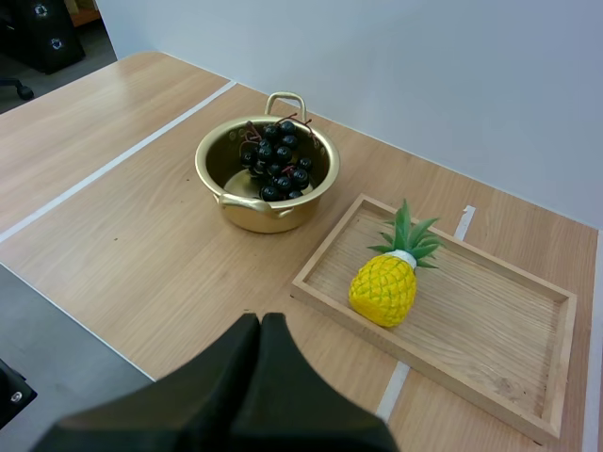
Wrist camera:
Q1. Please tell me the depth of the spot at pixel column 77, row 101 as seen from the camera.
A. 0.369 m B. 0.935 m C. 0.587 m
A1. C.

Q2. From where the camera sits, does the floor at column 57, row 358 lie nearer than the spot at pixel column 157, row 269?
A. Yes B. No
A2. B.

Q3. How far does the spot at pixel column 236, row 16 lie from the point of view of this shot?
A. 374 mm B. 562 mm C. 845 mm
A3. B.

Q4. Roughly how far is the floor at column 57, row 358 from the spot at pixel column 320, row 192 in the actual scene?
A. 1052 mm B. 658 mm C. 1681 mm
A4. A.

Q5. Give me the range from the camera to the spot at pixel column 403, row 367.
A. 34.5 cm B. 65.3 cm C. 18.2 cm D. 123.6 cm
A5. A.

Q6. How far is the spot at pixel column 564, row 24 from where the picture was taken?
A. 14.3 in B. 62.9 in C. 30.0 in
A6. A.

